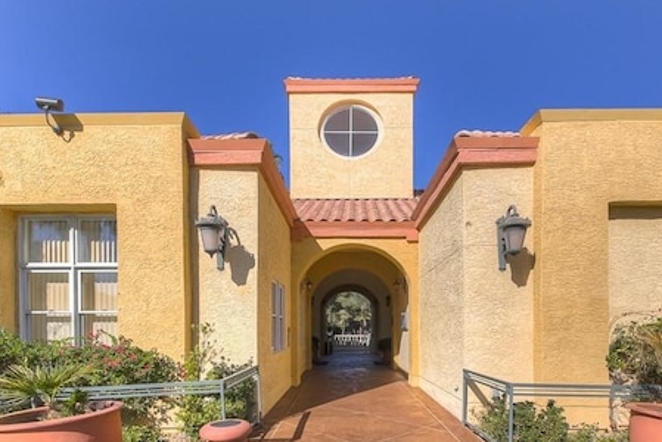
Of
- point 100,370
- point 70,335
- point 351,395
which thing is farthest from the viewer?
point 351,395

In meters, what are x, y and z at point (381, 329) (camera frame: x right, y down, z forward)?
(1.92, 4.09, 16.25)

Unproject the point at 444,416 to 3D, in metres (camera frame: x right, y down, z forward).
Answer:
(1.83, 3.14, 6.88)

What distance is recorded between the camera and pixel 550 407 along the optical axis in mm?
4980

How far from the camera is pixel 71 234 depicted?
6617 mm

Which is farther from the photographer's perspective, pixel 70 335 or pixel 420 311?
pixel 420 311

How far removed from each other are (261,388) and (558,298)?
4.56m

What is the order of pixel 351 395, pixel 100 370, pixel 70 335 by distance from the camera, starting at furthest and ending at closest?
1. pixel 351 395
2. pixel 70 335
3. pixel 100 370

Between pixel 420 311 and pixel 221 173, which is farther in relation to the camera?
pixel 420 311

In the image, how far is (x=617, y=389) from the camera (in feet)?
15.2

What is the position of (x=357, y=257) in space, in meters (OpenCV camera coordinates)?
(0.84, 1.12, 13.35)

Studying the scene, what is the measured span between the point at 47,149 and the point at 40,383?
3723 mm

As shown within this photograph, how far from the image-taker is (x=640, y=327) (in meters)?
5.53

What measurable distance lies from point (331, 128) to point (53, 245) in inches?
368

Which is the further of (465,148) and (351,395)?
(351,395)

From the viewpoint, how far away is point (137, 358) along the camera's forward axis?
5.83 meters

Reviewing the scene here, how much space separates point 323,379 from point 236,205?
6280 millimetres

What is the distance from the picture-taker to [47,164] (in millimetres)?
6324

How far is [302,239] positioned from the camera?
9.97 m

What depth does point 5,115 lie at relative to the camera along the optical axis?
20.9ft

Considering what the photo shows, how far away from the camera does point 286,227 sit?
9.52 metres

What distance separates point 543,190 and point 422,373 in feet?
16.7

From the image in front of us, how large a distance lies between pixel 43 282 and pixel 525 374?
718 cm
